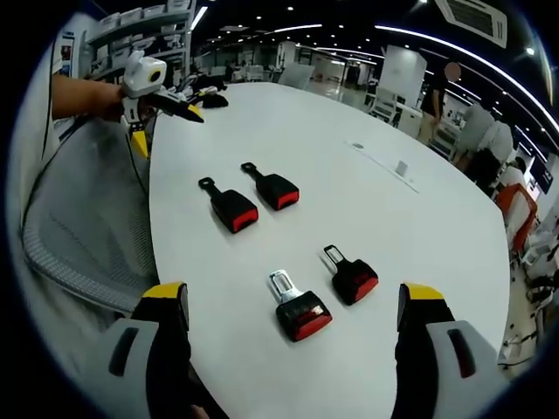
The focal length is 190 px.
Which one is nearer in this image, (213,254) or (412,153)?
(213,254)

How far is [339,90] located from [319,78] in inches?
39.18

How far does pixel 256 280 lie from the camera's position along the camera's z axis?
22.9cm

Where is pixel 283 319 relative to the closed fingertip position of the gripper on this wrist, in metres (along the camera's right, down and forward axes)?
(-0.005, 0.060, 0.051)

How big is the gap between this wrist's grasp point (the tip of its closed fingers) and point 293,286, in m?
0.108

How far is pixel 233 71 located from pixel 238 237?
4.946 m

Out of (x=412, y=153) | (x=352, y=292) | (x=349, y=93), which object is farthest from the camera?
(x=349, y=93)

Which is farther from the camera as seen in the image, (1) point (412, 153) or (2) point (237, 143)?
(1) point (412, 153)

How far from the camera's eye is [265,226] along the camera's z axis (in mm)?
302

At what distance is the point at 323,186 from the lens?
0.410 meters

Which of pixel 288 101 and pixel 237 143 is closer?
pixel 237 143

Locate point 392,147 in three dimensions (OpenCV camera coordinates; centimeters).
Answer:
(48.7, -27.2, 70.3)

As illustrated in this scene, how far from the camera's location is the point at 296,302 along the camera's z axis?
0.612ft

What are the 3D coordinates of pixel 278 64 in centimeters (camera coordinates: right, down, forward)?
(-19.4, -429.1, 429.1)

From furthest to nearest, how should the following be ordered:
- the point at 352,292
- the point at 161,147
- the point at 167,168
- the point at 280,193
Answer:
the point at 161,147 → the point at 167,168 → the point at 280,193 → the point at 352,292

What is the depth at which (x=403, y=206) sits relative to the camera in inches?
15.77

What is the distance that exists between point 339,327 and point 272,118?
76.5cm

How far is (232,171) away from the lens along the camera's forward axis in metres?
0.411

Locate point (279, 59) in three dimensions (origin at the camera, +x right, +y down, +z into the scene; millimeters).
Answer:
(-141, -4389, 4179)

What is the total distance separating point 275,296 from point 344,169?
1.282ft

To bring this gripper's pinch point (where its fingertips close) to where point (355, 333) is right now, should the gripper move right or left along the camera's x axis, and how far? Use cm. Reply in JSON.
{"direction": "right", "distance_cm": 8.5}

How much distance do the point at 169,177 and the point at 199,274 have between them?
26.8cm

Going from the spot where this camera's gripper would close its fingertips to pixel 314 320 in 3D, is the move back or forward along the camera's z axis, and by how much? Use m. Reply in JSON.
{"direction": "forward", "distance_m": 0.045}

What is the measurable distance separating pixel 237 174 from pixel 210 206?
11.6 centimetres

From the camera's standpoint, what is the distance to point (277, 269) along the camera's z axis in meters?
0.246

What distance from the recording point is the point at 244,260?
0.250 metres

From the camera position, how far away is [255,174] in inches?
15.27
